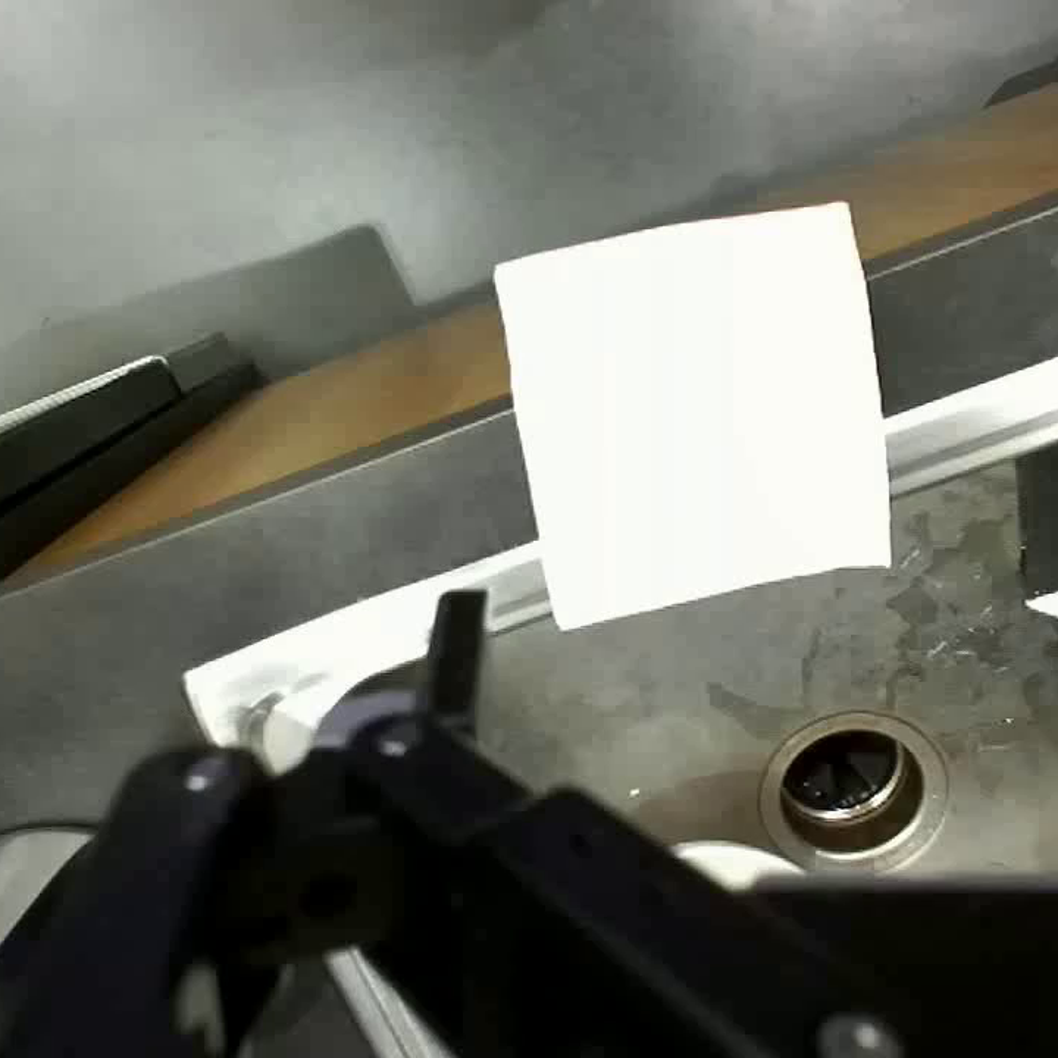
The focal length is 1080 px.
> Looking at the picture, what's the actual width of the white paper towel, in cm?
Around 14.2 cm
